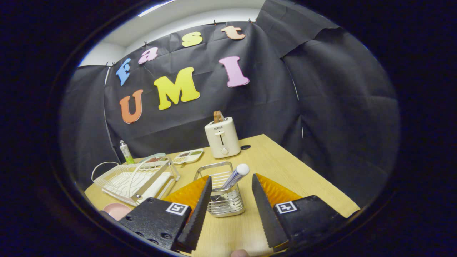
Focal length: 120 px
How wide must the gripper open to fit around the white toaster?
About 0.116m

What's the camera depth reading for the white toaster?
About 0.429m

